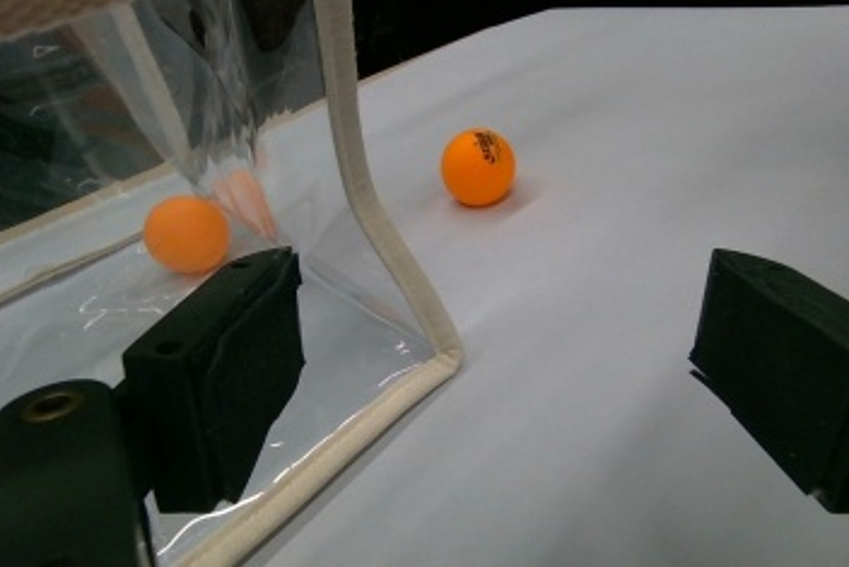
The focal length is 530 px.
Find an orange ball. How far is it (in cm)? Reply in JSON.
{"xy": [184, 223], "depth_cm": 26.0}
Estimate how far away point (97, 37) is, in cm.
26.6
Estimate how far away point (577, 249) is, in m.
0.24
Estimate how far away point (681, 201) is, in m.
0.26
